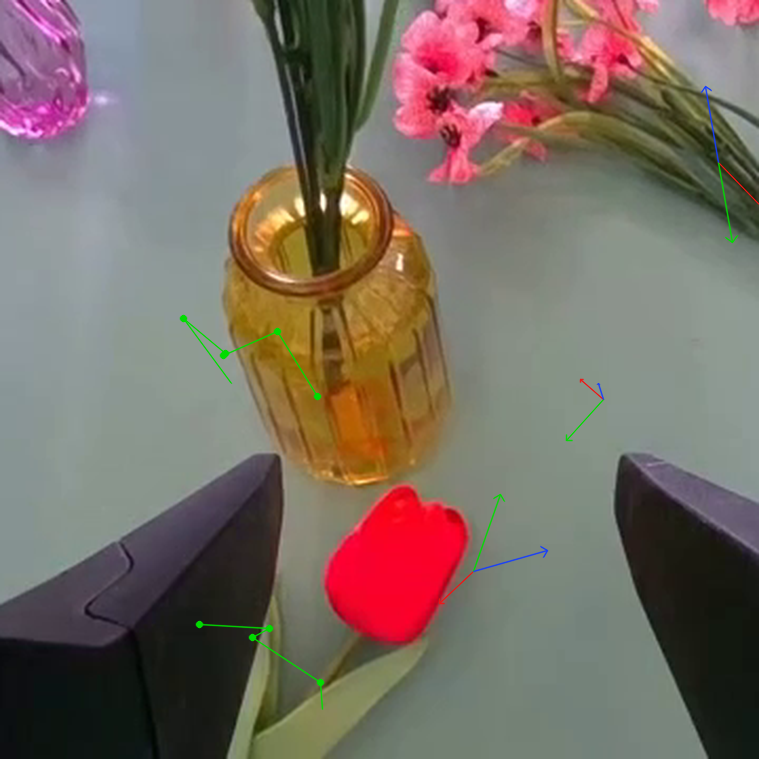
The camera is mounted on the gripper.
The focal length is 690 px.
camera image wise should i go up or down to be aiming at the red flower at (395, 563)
Down
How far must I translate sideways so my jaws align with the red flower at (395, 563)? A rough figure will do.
Left 12 millimetres
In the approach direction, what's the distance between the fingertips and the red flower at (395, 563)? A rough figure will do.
About 82 millimetres
